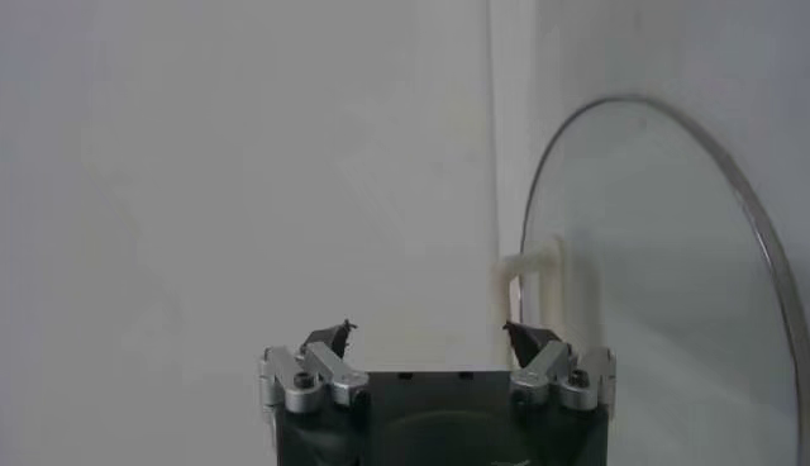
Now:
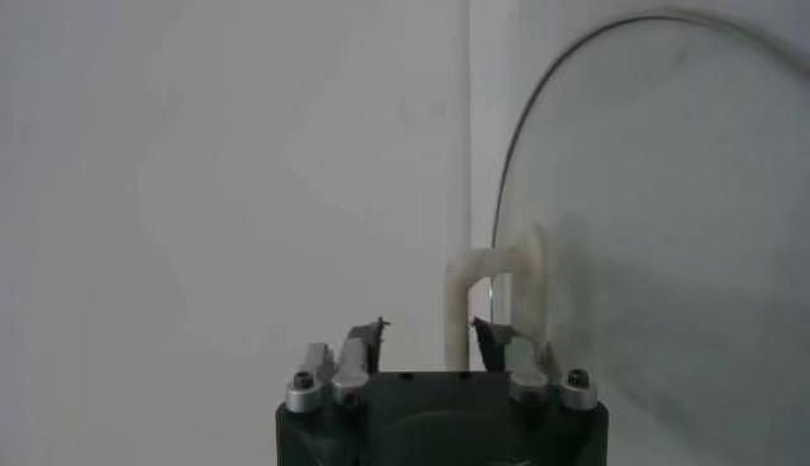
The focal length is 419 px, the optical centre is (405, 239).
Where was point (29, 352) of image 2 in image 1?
[138, 359]
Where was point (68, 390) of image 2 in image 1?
[166, 392]
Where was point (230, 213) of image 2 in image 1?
[300, 243]
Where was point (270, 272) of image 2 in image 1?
[331, 293]
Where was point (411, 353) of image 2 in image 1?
[450, 363]
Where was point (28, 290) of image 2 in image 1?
[139, 307]
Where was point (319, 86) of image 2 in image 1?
[371, 141]
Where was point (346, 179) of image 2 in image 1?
[393, 214]
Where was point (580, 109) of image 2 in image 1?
[582, 156]
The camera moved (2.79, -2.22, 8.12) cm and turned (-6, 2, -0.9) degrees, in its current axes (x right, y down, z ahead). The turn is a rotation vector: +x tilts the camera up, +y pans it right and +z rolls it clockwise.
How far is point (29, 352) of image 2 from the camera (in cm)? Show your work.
Match in image 1: (138, 359)
Lens distortion: small
Corrected for the turn = (138, 359) rotated by (6, -2, 0.9) degrees = (122, 311)
Disparity in x = 122 - 29 = 93 px
Pixels from centre = 122 - 405 = -283 px
Depth = (focal length × move right - pixels from centre × move ahead) / disparity = (419 × 2.79 - (-283) × 8.12) / 93 = (1169.01 - (-2297.96)) / 93 = 3466.97 / 93 = 37.3 cm
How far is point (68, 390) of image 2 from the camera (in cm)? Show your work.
Match in image 1: (166, 392)
Lens distortion: small
Corrected for the turn = (166, 392) rotated by (6, -2, 0.9) degrees = (152, 343)
Disparity in x = 152 - 68 = 84 px
Pixels from centre = 152 - 405 = -253 px
Depth = (focal length × move right - pixels from centre × move ahead) / disparity = (419 × 2.79 - (-253) × 8.12) / 84 = (1169.01 - (-2054.36)) / 84 = 3223.37 / 84 = 38.4 cm
